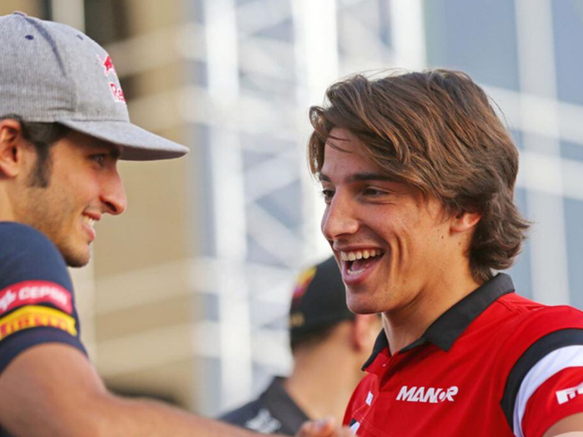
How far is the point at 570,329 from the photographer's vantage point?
4.50m

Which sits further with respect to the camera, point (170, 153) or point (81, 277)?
point (81, 277)

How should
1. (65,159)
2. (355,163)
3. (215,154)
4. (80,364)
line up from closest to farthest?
(80,364), (65,159), (355,163), (215,154)

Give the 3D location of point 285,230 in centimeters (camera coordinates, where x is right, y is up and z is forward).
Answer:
(-4, -9, 1675)

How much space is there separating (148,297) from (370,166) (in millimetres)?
12697

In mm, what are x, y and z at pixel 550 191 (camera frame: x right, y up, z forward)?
(2007, 207, 17101)

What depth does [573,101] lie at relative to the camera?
58.1 feet

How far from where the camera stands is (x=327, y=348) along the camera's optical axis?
833 cm

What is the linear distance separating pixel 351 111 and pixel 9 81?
1161mm

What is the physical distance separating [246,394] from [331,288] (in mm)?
7819

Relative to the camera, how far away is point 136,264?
1844cm

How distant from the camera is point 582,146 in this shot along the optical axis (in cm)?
1771

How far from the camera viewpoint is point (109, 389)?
17.4m

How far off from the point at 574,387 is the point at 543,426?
10cm

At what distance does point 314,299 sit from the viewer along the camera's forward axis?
8326mm

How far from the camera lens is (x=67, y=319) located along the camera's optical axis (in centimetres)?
372

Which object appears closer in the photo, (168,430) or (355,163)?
(168,430)

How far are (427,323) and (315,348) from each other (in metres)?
3.23

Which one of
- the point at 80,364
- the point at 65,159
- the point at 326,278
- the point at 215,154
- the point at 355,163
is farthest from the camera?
the point at 215,154

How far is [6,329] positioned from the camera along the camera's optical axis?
11.9 feet

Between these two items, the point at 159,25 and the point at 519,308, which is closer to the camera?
the point at 519,308

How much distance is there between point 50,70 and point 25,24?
0.17 meters

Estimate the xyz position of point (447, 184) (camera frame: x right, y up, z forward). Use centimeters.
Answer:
(36, 8, 508)
